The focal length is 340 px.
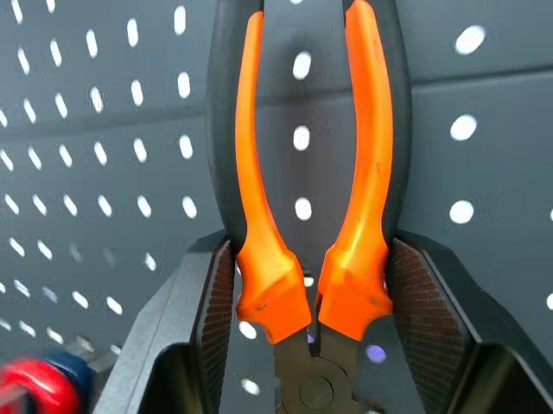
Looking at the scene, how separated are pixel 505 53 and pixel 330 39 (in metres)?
0.048

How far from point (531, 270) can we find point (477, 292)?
0.049 metres

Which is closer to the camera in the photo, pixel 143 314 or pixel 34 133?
pixel 143 314

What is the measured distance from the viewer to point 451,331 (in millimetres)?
63

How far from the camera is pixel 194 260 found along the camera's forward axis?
77mm

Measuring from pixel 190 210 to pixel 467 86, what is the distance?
100 millimetres

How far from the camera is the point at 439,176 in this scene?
0.332 ft

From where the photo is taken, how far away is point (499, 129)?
9.5 centimetres

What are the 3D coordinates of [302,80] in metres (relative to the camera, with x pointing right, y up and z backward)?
(0.010, 0.042, -0.112)

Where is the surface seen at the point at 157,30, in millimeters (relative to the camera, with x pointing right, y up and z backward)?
(-42, 65, -125)

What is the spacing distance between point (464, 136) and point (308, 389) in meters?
0.083

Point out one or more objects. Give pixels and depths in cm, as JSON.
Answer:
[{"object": "orange-and-black handles", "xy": [258, 173], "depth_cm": 8.1}]

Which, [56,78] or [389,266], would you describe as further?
[56,78]

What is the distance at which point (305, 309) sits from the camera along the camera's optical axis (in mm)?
85

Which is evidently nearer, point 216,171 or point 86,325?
point 216,171

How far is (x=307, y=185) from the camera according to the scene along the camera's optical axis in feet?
0.386

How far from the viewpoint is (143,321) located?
64mm

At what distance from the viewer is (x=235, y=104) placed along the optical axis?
0.250 ft
